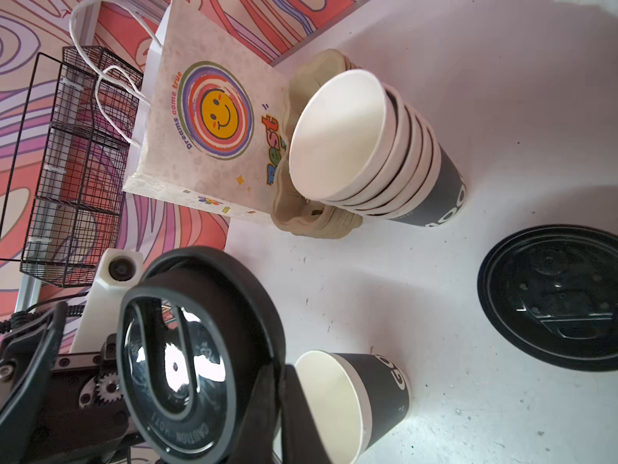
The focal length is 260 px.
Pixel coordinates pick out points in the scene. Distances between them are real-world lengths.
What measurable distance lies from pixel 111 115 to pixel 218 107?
33.5 cm

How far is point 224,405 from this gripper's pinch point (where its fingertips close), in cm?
2.3

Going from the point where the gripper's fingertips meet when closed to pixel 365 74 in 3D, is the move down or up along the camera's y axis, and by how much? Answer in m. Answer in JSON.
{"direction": "up", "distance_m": 0.151}

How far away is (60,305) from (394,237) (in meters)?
0.33

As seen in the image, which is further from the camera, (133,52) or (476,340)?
(133,52)

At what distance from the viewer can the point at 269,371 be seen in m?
0.09

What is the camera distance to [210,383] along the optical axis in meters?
0.10

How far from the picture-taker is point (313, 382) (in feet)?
0.89

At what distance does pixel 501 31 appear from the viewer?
0.30 metres

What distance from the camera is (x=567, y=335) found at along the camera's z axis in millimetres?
209

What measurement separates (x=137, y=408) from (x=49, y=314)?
3.55 inches

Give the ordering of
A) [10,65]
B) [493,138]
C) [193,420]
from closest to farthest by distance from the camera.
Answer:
[193,420], [493,138], [10,65]

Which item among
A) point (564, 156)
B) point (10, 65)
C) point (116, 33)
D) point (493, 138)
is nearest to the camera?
point (564, 156)

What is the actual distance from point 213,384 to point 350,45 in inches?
20.51

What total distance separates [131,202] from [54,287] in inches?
8.47

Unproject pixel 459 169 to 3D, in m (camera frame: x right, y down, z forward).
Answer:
(0.161, -0.064, 0.307)

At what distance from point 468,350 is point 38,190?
687 millimetres

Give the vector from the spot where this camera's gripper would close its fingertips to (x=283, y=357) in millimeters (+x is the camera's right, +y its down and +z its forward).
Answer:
(2, -6, 4)

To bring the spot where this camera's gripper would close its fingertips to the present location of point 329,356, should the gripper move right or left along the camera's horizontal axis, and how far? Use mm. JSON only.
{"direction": "right", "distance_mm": 29}

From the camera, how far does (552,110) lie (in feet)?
0.86

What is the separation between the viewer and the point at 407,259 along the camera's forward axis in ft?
1.08

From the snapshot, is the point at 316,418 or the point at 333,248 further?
the point at 333,248

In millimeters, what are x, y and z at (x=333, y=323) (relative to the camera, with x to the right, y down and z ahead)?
(33, 124, 388)

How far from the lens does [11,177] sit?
1.278ft

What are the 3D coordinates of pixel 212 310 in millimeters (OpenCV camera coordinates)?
(-37, 27, 93)

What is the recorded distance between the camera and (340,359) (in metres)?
0.24

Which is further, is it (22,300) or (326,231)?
(22,300)
